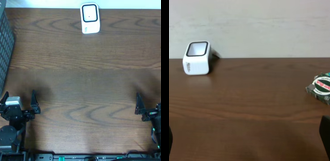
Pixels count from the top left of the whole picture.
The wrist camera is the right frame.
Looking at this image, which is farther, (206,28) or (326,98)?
(206,28)

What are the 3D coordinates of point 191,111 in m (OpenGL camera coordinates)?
(-0.141, -0.076, -0.345)

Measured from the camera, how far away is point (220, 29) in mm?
547

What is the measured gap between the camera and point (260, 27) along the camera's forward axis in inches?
20.92

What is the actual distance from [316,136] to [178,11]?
23.06 inches

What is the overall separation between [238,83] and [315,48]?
1.078 ft

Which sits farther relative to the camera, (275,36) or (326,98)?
(275,36)

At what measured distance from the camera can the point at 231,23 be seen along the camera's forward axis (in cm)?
53.1

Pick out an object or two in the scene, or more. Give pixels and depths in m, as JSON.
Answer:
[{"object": "green-and-white round-label pack", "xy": [326, 88], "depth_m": 0.362}]

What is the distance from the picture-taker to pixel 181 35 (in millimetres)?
571

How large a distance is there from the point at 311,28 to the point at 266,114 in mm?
366

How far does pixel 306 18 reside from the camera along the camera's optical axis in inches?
19.76

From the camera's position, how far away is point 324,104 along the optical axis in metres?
0.36

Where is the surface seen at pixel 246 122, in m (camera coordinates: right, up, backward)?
(-0.007, -0.091, -0.315)

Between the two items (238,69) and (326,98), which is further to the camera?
(238,69)

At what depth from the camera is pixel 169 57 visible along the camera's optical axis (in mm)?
627

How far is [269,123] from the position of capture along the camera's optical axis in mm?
312

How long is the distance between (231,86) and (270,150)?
0.738ft
